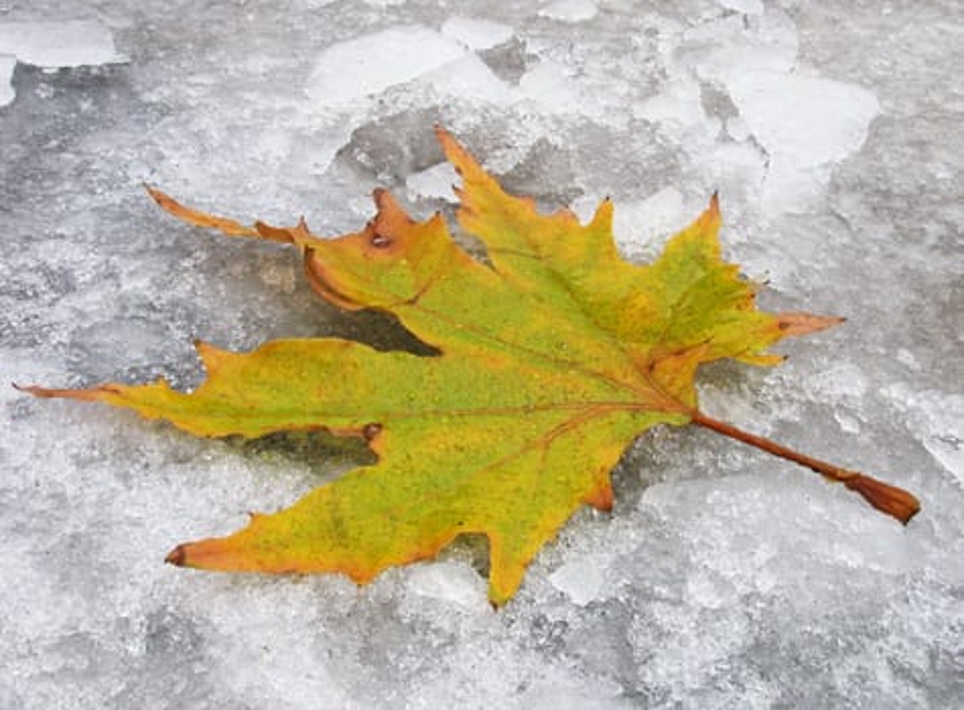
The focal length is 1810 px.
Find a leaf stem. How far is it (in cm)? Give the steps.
Pixel: (835, 473)
Endpoints: (691, 414), (918, 510)
Size in pixels = √((918 − 691)² + (510 − 414)²) = 246 px
Physical size ≈ 5.4 cm
Depth = focal length × physical size ÷ size in pixels = 1810 × 5.4 ÷ 246 = 39.7 cm
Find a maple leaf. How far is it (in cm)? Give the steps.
Pixel: (486, 380)
Endpoints: (35, 392), (833, 319)
Size in pixels = √((833 − 35)² + (392 − 319)²) = 801 px
Physical size ≈ 18.2 cm
Depth = focal length × physical size ÷ size in pixels = 1810 × 18.2 ÷ 801 = 41.1 cm
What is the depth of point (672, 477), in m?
0.423
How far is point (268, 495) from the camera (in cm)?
41.3
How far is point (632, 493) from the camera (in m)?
0.419
